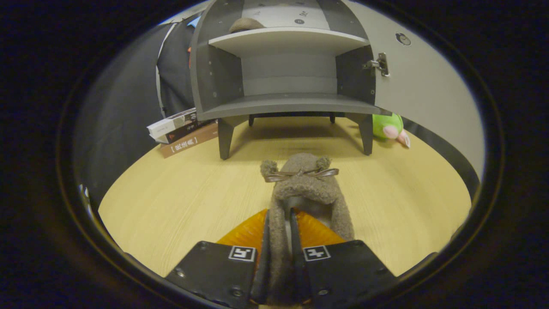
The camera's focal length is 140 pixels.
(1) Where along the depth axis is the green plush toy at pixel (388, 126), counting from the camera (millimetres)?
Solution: About 266 millimetres.
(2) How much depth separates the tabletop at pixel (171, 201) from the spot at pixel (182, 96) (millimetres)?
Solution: About 432 millimetres.
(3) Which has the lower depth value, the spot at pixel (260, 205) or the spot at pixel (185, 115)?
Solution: The spot at pixel (260, 205).
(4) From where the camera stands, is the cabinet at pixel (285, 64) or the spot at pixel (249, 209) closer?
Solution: The spot at pixel (249, 209).
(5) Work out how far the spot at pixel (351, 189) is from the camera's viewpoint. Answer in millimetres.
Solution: About 189 millimetres.
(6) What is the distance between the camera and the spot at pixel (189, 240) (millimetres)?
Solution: About 119 millimetres.
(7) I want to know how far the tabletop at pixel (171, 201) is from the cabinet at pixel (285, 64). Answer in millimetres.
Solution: About 550 millimetres.
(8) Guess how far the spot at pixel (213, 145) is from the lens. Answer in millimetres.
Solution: About 376 millimetres.
